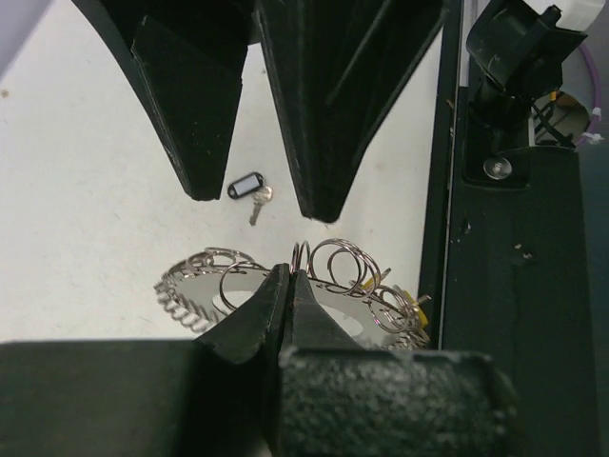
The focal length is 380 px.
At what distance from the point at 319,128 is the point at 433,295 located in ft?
1.044

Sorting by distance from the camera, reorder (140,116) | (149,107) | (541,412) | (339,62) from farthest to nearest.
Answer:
(140,116) → (541,412) → (149,107) → (339,62)

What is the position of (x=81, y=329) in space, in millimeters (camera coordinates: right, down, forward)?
(-253, 111, 424)

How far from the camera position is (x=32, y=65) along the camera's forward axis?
2.058 ft

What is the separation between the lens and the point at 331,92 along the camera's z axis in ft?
0.359

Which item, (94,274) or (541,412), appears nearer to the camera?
(541,412)

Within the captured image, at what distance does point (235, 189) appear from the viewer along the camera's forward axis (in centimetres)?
46.1

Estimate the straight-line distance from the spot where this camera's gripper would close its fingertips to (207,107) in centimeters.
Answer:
7.7

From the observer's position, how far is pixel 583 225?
1.273ft

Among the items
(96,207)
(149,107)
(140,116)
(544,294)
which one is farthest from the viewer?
(140,116)

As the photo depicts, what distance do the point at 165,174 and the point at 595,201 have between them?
507 millimetres

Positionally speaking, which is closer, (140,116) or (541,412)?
(541,412)

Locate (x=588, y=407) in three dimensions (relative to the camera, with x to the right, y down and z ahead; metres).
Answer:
(0.251, 0.153, 0.325)

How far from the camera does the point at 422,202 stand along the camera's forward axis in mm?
426

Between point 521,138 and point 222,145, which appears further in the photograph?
point 521,138

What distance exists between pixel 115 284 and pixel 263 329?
16.38 inches

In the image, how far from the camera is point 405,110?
18.87 inches

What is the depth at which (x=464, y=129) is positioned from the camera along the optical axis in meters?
0.451

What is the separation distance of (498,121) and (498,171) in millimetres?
62

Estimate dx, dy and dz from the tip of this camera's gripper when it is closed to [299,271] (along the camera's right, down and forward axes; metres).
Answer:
(0.004, -0.003, -0.015)

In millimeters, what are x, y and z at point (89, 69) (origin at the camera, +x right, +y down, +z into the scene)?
(-346, -266, 601)

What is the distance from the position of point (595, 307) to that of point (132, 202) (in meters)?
0.531

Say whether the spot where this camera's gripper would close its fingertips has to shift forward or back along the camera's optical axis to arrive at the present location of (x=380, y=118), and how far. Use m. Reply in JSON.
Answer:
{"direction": "back", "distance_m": 0.029}

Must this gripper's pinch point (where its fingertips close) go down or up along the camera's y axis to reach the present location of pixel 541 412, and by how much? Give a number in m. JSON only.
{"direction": "down", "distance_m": 0.142}

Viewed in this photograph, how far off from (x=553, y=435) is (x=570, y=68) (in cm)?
43.1

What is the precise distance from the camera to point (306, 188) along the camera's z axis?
4.78 inches

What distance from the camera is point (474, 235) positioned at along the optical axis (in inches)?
15.83
